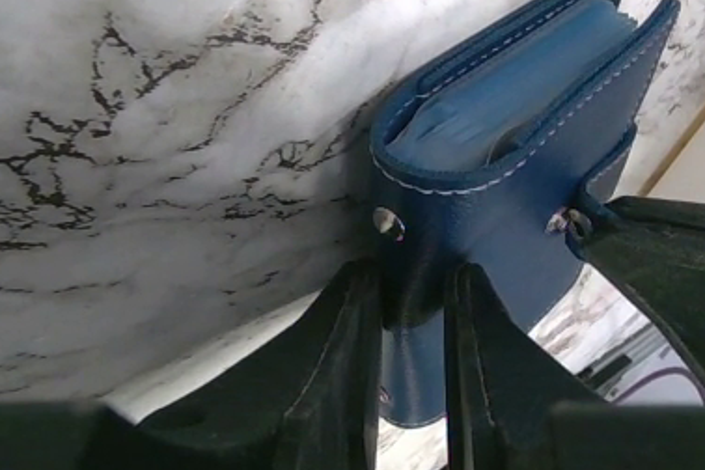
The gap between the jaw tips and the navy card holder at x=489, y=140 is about 39 mm.
